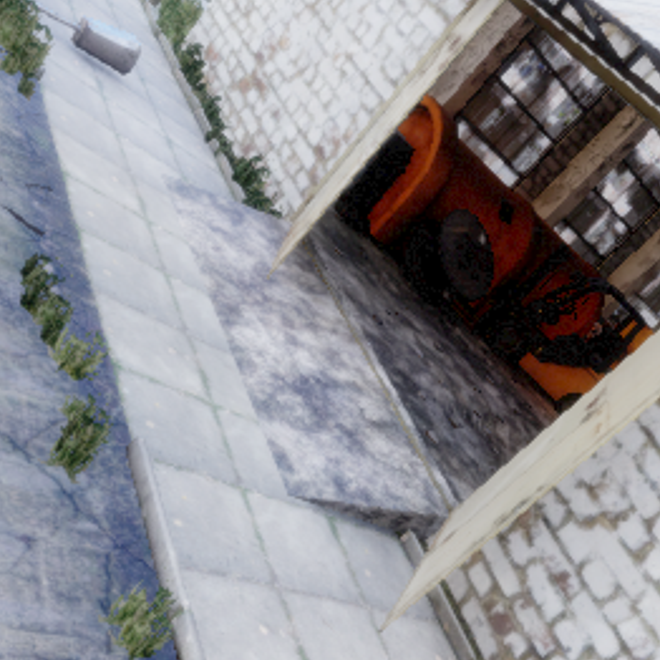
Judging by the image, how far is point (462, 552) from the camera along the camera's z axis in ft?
17.6

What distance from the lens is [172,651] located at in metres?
4.53

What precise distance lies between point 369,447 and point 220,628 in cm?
349

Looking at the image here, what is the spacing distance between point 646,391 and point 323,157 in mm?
7780

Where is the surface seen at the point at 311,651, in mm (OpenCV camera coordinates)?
(-135, 2278, 5391)

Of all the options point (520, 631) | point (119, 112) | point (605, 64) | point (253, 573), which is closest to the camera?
point (253, 573)

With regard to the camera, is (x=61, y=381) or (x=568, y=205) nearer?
(x=61, y=381)

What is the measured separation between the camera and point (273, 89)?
45.2ft

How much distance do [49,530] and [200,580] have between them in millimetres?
1055

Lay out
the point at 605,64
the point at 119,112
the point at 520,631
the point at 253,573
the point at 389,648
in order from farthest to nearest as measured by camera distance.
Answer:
the point at 119,112, the point at 605,64, the point at 520,631, the point at 389,648, the point at 253,573

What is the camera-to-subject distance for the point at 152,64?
14790mm

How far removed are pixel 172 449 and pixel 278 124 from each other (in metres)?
8.10

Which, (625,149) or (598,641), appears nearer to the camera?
(598,641)

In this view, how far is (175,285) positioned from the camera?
337 inches

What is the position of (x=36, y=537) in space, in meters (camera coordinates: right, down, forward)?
(-1.66, 1.21, 4.56)

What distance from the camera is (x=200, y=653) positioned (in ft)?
14.6

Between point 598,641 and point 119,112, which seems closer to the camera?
point 598,641

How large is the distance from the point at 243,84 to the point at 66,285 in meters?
8.35

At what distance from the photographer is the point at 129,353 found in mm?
6886

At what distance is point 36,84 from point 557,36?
5.90 meters

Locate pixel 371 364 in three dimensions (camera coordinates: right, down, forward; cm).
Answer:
(52, 47, 974)

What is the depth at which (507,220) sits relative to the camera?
52.5 feet

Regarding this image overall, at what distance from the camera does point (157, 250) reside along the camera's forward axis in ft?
29.3
